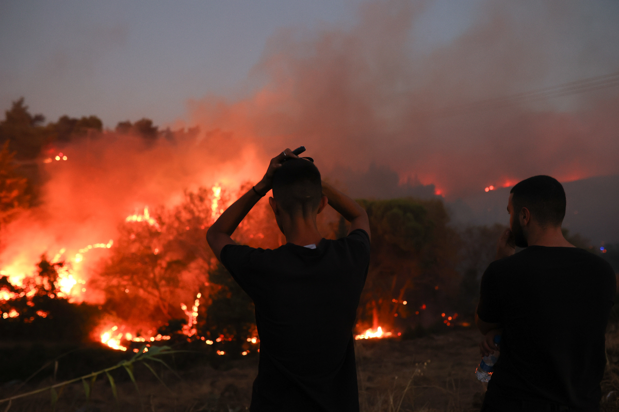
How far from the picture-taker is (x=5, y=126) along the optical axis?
43.0 metres

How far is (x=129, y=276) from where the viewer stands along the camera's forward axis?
29.7 meters

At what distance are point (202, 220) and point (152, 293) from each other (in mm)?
6804

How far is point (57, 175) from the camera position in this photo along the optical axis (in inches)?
1640

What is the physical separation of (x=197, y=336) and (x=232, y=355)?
289 cm

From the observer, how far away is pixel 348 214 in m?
2.44

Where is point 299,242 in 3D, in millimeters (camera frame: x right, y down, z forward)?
(-48, 177, 2023)

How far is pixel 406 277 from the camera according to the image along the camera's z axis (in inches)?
1281

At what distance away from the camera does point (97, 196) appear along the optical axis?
1700 inches

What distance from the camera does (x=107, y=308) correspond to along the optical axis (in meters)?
27.8

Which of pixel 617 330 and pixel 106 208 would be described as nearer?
pixel 617 330

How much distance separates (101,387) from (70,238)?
32.7 meters

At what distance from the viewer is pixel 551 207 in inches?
92.0

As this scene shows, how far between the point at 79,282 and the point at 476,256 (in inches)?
1317

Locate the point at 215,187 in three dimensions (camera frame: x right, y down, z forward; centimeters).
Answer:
(-819, -165, 3691)

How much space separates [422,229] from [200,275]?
16.9 metres

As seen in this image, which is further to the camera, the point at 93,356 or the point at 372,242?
the point at 372,242

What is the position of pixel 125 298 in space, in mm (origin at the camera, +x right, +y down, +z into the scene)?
(-13063, 6596, 29891)

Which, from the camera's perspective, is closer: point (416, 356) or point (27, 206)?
point (416, 356)

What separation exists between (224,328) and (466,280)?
72.8ft

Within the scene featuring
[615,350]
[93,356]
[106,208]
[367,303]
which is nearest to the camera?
[615,350]

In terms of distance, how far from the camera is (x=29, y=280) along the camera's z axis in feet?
75.7

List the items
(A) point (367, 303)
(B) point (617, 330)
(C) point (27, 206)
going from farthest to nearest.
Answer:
(C) point (27, 206)
(A) point (367, 303)
(B) point (617, 330)
